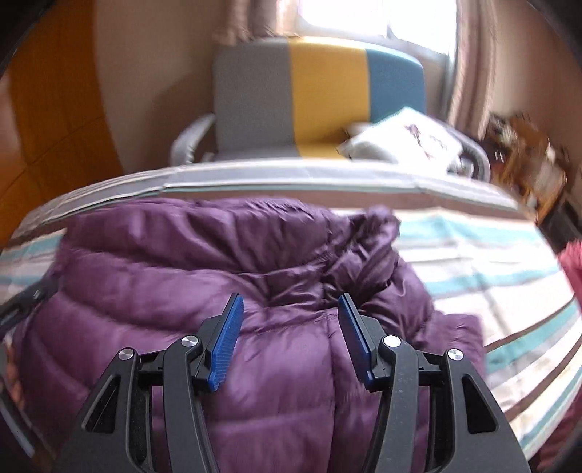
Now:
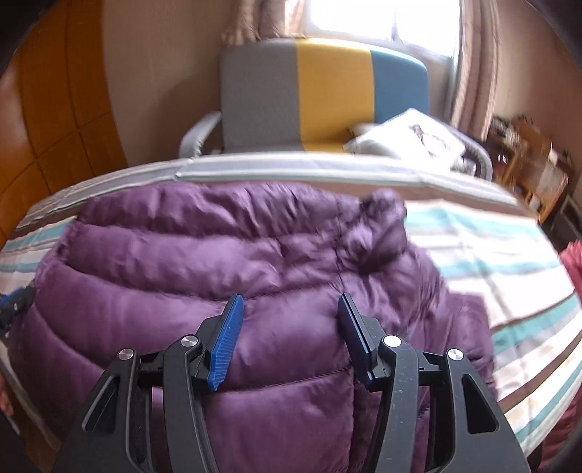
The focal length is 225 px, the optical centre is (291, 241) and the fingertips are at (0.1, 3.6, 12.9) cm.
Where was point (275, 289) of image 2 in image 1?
[261, 329]
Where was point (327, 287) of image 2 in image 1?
[313, 324]
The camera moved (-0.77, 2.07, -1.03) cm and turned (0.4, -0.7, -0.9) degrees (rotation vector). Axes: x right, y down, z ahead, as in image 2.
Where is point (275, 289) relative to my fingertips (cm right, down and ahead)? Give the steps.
In image 1: (261, 329)
Lens distortion: too large to triangulate
Estimated depth ≈ 13.7 cm
Right of the camera = (x − centre x) × depth ÷ focal length = (275 − 291) × 13.7 ÷ 225 = -1.0 cm
Down from the camera = (y − centre y) × depth ÷ focal length = (289 − 241) × 13.7 ÷ 225 = 2.9 cm
From the fingertips = (right, down, depth) − fingertips = (-1.0, 2.9, 13.7) − (0.1, 3.6, 12.9) = (-1.1, -0.7, 0.8) cm
If I closed now, would that point be between the fingertips? maybe
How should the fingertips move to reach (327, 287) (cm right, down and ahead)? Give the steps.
In image 1: (313, 324)
Lens distortion: small
Corrected for the turn = (313, 324) rotated by (-0.4, 0.7, 0.9) degrees = (315, 326)
Shift in y = 326 − 287 = 39 px
Pixels from centre = 326 − 241 = 85 px
Depth = (focal length × move down − pixels from centre × move ahead) ÷ shift = (225 × 2.07 − 85 × (-1.03)) ÷ 39 = (465.75 − (-87.55)) ÷ 39 = 553.3 ÷ 39 = 14.2 cm
Right of the camera = (x − centre x) × depth ÷ focal length = (327 − 291) × 14.2 ÷ 225 = 2.3 cm
Down from the camera = (y − centre y) × depth ÷ focal length = (287 − 241) × 14.2 ÷ 225 = 2.9 cm
From the fingertips = (right, down, depth) − fingertips = (2.3, 2.9, 14.2) − (0.1, 3.6, 12.9) = (2.2, -0.7, 1.3) cm
If I closed now, would that point be between the fingertips? maybe
